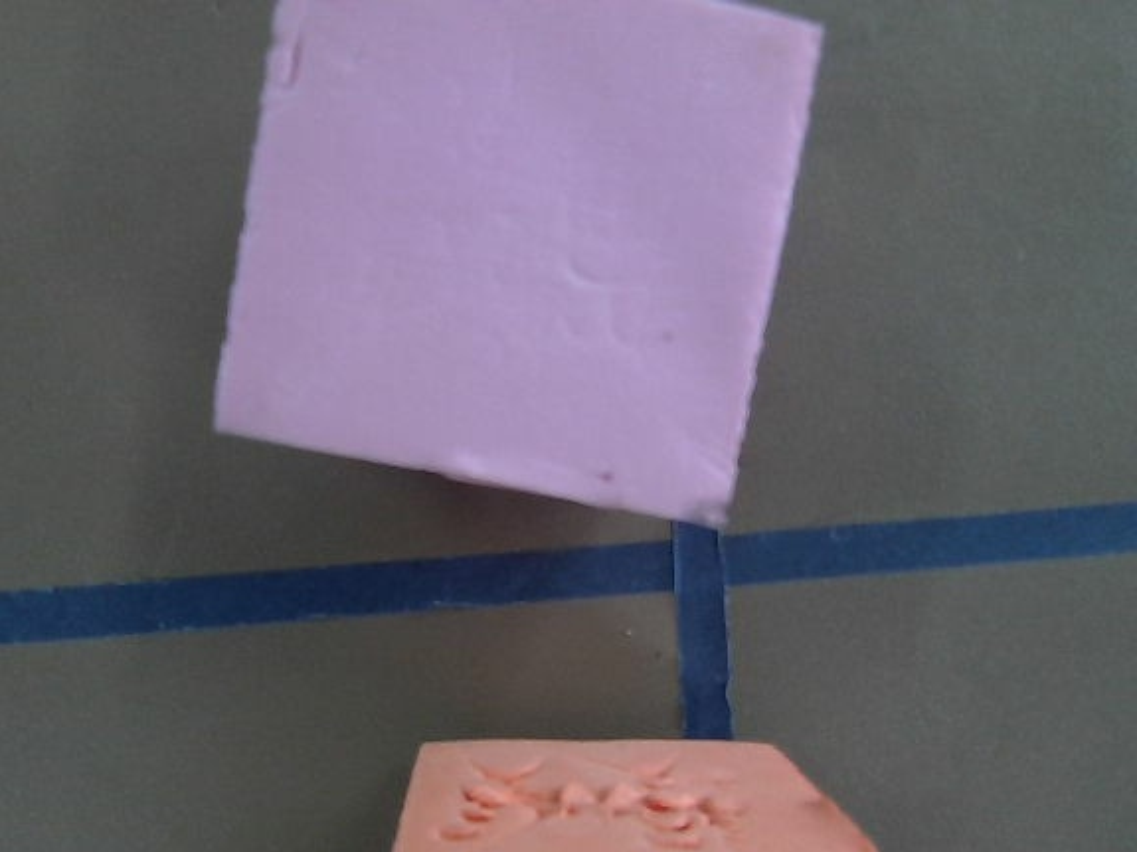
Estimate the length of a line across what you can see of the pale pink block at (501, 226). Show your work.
Physical size ~ 6.1 cm
Endpoints: (249, 183), (773, 273)
Apparent size = sqrt((773 - 249)**2 + (273 - 183)**2) = 532 px
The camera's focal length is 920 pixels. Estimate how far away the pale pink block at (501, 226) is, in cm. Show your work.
Depth = focal length * physical size / apparent size = 920 * 6.1 / 532 = 10.5 cm
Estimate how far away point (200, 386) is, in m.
0.164
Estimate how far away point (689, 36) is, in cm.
10.5
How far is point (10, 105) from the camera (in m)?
0.158
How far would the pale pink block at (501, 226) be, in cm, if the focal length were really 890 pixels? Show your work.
Depth = focal length * physical size / apparent size = 890 * 6.1 / 532 = 10.2 cm
